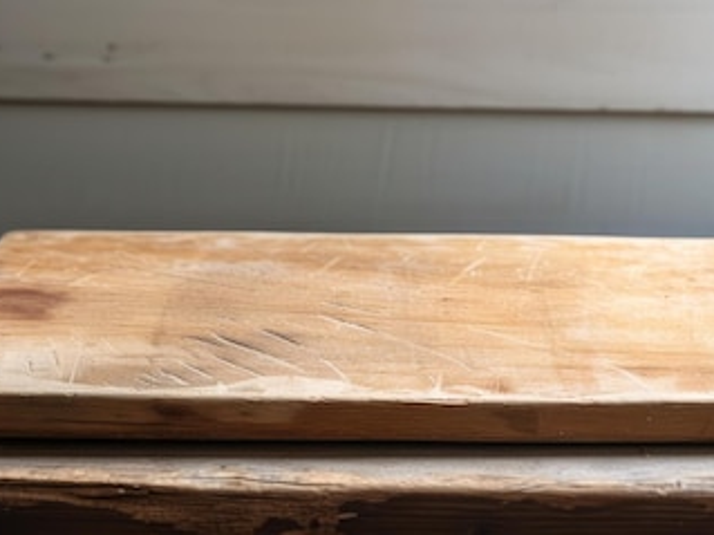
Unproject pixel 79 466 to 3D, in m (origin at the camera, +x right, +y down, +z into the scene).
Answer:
(-0.12, 0.08, 0.69)

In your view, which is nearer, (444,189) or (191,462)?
(191,462)

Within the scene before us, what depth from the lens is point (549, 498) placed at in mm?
671

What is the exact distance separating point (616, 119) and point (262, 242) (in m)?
0.27

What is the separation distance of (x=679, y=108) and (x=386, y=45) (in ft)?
0.64

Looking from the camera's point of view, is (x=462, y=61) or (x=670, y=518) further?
(x=462, y=61)

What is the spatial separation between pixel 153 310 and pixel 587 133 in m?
0.36

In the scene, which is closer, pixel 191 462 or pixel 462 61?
pixel 191 462

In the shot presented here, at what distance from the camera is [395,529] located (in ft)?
2.23

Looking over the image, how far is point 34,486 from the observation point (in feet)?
2.21

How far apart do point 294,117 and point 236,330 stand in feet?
0.95

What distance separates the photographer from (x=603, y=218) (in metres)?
1.09

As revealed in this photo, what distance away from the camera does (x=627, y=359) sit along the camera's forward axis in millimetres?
760

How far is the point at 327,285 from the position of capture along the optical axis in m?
0.87

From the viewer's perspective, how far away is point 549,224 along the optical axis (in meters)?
1.09

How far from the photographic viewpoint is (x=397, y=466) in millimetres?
695

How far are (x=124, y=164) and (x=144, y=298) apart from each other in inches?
9.8

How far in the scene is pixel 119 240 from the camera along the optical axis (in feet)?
3.09

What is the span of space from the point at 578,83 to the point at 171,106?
0.27m

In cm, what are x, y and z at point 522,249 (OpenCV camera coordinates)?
(9, -1, 92)

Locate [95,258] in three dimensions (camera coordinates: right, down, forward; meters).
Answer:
(-0.15, -0.01, 0.91)
